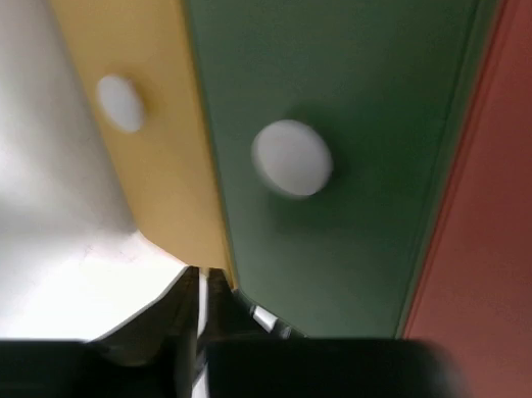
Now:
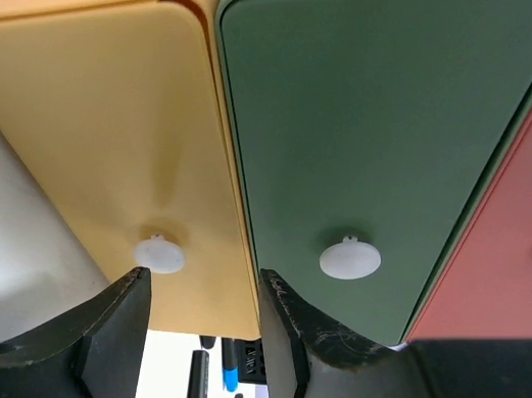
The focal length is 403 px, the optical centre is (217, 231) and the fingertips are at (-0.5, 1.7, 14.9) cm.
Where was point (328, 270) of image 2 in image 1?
[269, 172]
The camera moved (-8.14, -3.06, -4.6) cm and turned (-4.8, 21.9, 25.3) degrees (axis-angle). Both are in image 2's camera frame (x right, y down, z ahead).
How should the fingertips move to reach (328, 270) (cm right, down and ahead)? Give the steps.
Same point in image 1: (269, 172)
Lens distortion: small
Corrected for the turn = (269, 172) rotated by (4.8, -21.9, -25.3) degrees = (77, 152)
Shift in x = 77 - 328 = -251 px
Pixels from centre = 77 - 217 = -140 px
Depth = (focal length · move right - pixels from centre · move ahead) / shift = (403 · (-8.14) - (-140) · (-4.6)) / (-251) = (-3280.42 - 644) / (-251) = -3924.42 / (-251) = 15.6 cm
Right of the camera = (x - centre x) · depth / focal length = (328 - 217) · 15.6 / 403 = 4.3 cm
Down from the camera = (y - centre y) · depth / focal length = (270 - 231) · 15.6 / 403 = 1.5 cm
Offset = (right, down, depth) - fingertips = (4.3, 1.5, 15.6) - (-0.5, 1.7, 14.9) = (4.8, -0.2, 0.7) cm
Between the fingers? maybe
